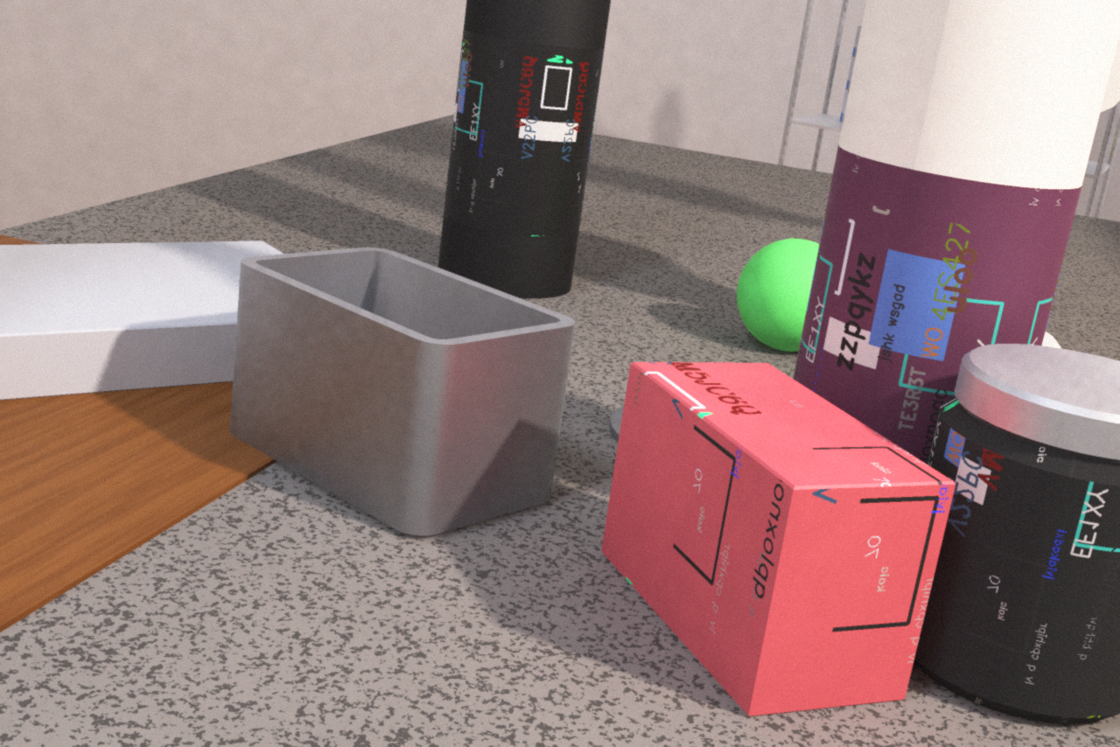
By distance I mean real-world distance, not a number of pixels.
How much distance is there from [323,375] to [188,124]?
3.495 meters

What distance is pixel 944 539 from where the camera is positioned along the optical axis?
0.432 meters

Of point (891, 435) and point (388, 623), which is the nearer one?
point (388, 623)

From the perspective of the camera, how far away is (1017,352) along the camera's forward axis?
0.454 meters

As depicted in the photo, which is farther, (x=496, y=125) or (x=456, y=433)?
(x=496, y=125)

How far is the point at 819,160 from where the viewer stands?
4.476 metres

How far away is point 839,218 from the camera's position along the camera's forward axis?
49.6 cm

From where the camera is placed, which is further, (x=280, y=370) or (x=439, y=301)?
(x=439, y=301)

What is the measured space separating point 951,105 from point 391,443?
22.7 centimetres

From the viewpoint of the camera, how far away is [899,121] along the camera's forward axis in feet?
1.535

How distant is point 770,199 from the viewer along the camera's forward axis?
52.99 inches

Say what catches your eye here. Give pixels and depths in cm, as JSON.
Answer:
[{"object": "bin", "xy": [400, 386], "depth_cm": 48.4}]

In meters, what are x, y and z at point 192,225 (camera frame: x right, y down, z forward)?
(-0.249, -0.100, 0.918)

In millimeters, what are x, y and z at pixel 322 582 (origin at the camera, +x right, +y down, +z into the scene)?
(-80, 70, 455)

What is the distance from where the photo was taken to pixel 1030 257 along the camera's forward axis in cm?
47.3

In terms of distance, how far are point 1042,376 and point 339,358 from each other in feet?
0.811

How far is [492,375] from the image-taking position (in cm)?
49.3

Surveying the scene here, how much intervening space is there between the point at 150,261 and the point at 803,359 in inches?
13.92
